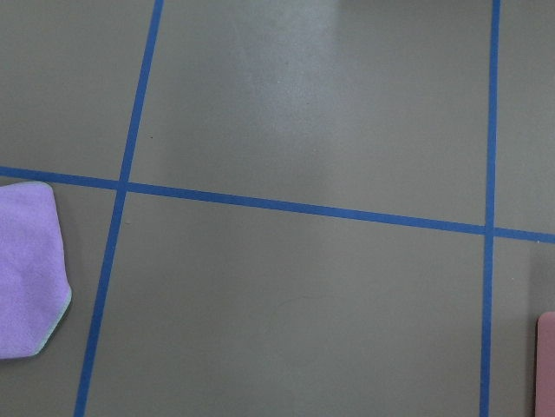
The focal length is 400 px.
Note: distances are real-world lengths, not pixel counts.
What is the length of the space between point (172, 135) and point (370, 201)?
22.9 cm

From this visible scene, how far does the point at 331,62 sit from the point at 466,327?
0.33m

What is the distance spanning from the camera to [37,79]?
17.20 inches

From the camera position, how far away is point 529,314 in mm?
430

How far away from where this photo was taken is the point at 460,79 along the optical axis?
1.540 feet

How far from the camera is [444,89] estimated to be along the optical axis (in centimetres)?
46.6

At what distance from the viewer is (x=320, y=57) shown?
0.46 m

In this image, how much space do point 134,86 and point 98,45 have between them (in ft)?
0.21

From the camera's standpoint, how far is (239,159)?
437 mm

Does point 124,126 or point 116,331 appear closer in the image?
point 116,331

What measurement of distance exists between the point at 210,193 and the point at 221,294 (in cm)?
10.6

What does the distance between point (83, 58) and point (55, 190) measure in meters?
0.15

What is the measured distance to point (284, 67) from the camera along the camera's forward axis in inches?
18.04

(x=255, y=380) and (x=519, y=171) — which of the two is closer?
(x=255, y=380)

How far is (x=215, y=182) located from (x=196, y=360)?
18.3 cm

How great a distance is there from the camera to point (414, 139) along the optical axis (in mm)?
454

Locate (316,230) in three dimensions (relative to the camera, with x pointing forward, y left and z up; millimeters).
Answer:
(430, -41, -25)

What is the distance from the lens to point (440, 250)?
0.43 metres

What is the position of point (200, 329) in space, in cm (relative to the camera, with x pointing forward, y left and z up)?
(40.6, 7.9, -12.4)

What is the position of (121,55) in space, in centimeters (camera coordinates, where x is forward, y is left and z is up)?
(44.8, 17.5, 17.0)

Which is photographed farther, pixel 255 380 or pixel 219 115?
pixel 219 115
